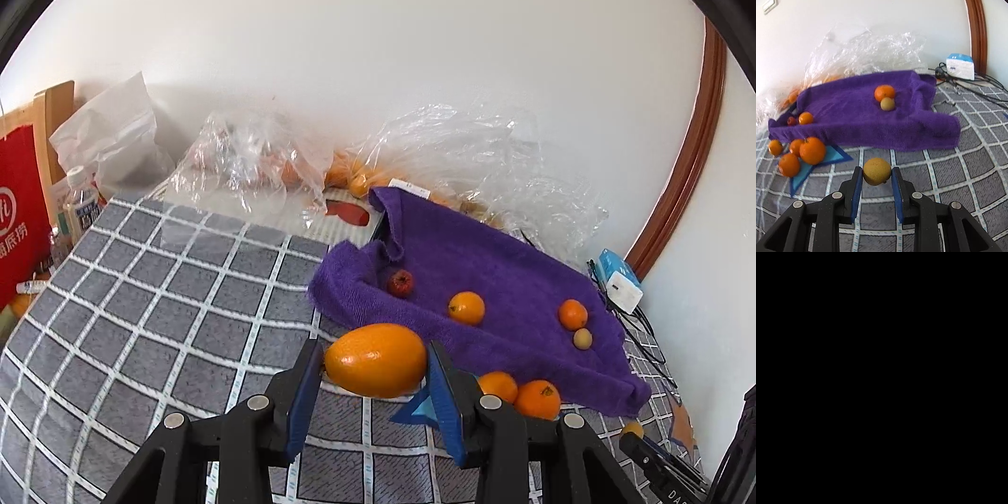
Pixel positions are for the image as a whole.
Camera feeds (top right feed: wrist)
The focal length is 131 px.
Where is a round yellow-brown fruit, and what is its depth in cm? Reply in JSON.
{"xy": [877, 171], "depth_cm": 11.2}
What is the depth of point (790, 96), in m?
0.397
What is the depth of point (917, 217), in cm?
6.0
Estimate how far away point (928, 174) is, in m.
0.136
